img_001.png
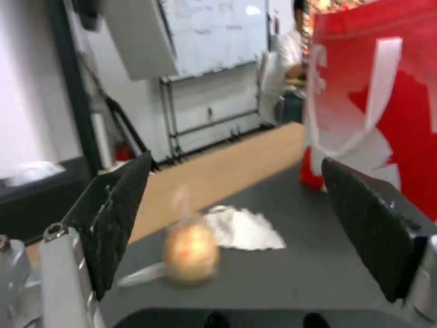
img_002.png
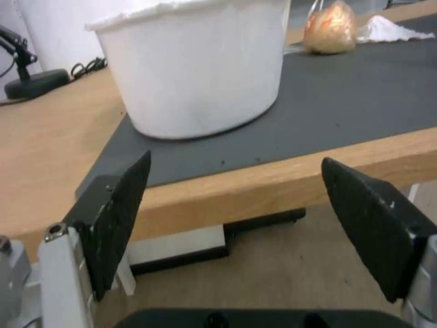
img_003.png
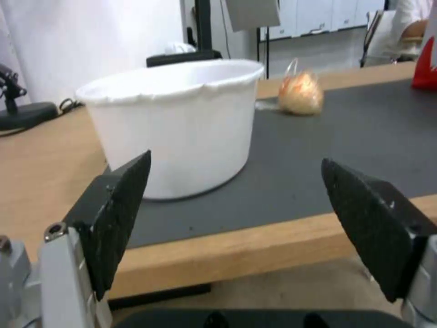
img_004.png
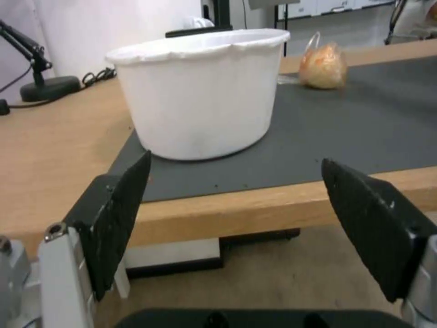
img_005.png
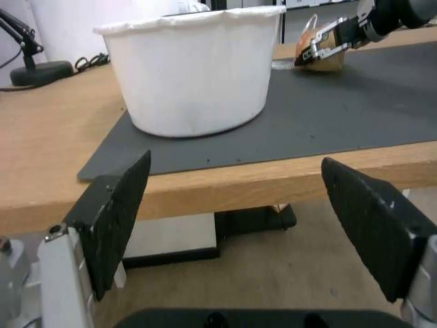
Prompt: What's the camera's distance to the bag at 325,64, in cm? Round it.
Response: approximately 40 cm

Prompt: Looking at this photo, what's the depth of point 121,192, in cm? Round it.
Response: approximately 10 cm

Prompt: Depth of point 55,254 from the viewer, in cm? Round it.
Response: approximately 7 cm

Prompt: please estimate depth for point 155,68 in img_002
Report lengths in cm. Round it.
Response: approximately 19 cm

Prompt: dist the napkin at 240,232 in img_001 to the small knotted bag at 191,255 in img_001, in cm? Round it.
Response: approximately 11 cm

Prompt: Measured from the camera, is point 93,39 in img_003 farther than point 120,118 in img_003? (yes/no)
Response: yes

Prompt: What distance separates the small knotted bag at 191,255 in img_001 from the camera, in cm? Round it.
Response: approximately 32 cm

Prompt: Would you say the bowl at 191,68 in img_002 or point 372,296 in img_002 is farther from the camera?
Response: point 372,296 in img_002

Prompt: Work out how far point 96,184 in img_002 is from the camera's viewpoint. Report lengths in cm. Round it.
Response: approximately 10 cm

